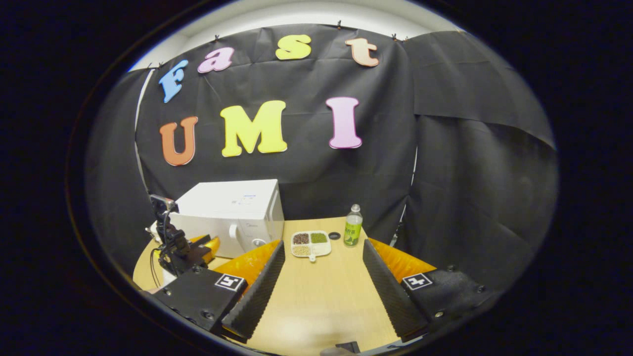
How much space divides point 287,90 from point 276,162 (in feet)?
1.446

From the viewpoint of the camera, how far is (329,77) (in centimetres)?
64.7

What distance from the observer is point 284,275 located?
1.460ft

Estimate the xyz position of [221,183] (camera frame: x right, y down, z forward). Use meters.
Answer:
(-0.493, 0.009, 0.700)

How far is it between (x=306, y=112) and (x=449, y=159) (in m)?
0.760

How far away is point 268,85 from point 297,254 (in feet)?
2.966

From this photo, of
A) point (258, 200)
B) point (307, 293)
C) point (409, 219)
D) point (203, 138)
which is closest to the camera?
point (307, 293)

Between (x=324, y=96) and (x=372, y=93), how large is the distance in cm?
25.7

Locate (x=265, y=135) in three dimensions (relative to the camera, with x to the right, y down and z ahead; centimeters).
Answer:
(-27.2, -27.4, 74.8)

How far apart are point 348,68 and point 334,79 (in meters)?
0.123

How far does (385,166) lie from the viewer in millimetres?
832

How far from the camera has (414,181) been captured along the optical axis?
33.43 inches

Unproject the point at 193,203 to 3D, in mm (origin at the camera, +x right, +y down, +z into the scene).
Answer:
(-490, 97, 472)

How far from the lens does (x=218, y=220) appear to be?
40.1 cm

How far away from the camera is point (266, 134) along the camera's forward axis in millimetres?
748

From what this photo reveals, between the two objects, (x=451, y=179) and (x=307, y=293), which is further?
(x=451, y=179)

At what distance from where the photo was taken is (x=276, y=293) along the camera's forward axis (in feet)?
1.194

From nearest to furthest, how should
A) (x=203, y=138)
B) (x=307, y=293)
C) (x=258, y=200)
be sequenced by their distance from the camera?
(x=307, y=293) < (x=258, y=200) < (x=203, y=138)

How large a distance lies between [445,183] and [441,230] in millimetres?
287

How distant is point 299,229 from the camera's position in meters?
0.710

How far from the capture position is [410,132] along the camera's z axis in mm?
759

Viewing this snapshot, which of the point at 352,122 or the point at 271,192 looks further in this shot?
the point at 352,122

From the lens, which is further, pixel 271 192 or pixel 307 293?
pixel 271 192
